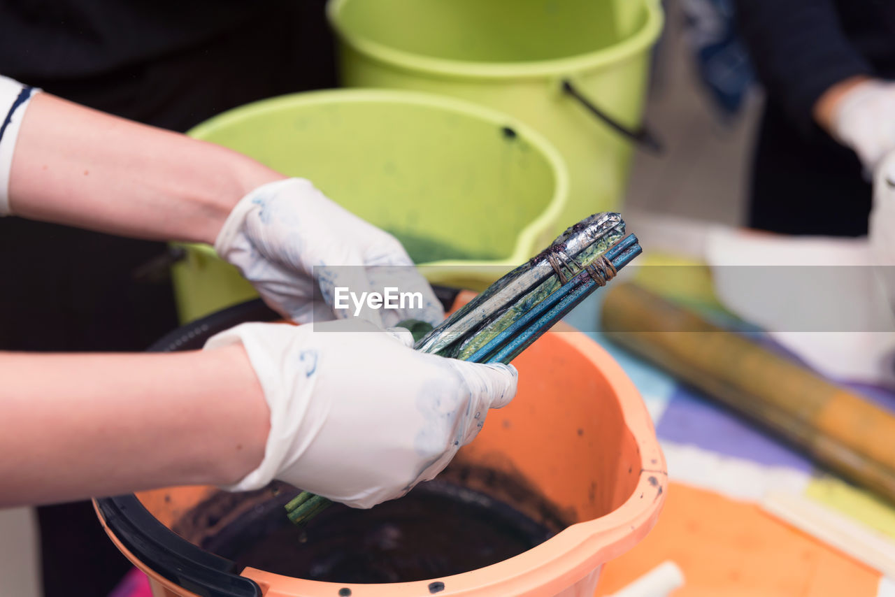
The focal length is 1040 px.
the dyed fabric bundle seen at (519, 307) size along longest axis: 25.1 cm
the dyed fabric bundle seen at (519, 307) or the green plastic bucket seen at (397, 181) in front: The dyed fabric bundle
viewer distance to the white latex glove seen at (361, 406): 51.7 cm
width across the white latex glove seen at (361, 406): 9.2 cm
